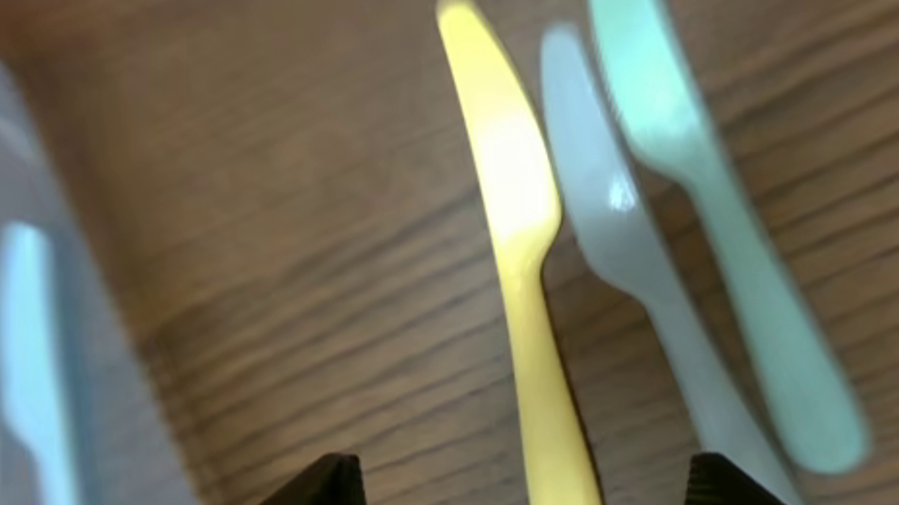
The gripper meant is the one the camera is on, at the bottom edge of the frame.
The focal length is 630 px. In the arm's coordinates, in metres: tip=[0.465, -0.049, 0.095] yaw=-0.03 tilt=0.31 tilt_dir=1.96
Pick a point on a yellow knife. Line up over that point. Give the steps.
Yellow knife: pixel (517, 253)
Going straight down, the gripper lands at: (558, 316)
Error right in the picture: about -0.013 m
Error up in the picture: about 0.020 m
Picture right, in the arm's axes = (cos(yaw), sin(yaw)) = (cos(-0.03), sin(-0.03)) = (1.000, -0.030)
Picture up, in the arm's axes = (-sin(yaw), cos(yaw)) = (0.030, 1.000)
Move = error right * picture right + error up * picture up = -0.013 * (1.000, -0.030) + 0.020 * (0.030, 1.000) = (-0.012, 0.020) m
New position = tip + move = (0.465, -0.049) + (-0.012, 0.020) = (0.453, -0.029) m
Length of the move = sqrt((-0.012)^2 + 0.020^2) = 0.023 m
Lined up already (within 0.02 m)? 0.023 >= 0.02, so no
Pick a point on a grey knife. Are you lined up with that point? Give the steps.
Grey knife: pixel (645, 292)
Going straight down, the gripper lands at: (558, 316)
Error right in the picture: about 0.026 m
Error up in the picture: about 0.009 m
Picture right, in the arm's axes = (cos(yaw), sin(yaw)) = (cos(-0.03), sin(-0.03)) = (1.000, -0.030)
Picture up, in the arm's axes = (-sin(yaw), cos(yaw)) = (0.030, 1.000)
Move = error right * picture right + error up * picture up = 0.026 * (1.000, -0.030) + 0.009 * (0.030, 1.000) = (0.026, 0.008) m
New position = tip + move = (0.465, -0.049) + (0.026, 0.008) = (0.491, -0.041) m
Length of the move = sqrt(0.026^2 + 0.008^2) = 0.027 m
Lined up (within 0.02 m)? 0.027 >= 0.02, so no
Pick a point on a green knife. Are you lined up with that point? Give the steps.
Green knife: pixel (715, 235)
Going straight down, the gripper lands at: (558, 316)
Error right in the picture: about 0.044 m
Error up in the picture: about 0.026 m
Picture right, in the arm's axes = (cos(yaw), sin(yaw)) = (cos(-0.03), sin(-0.03)) = (1.000, -0.030)
Picture up, in the arm's axes = (-sin(yaw), cos(yaw)) = (0.030, 1.000)
Move = error right * picture right + error up * picture up = 0.044 * (1.000, -0.030) + 0.026 * (0.030, 1.000) = (0.045, 0.025) m
New position = tip + move = (0.465, -0.049) + (0.045, 0.025) = (0.510, -0.024) m
Length of the move = sqrt(0.045^2 + 0.025^2) = 0.051 m
Lined up (within 0.02 m)? 0.051 >= 0.02, so no
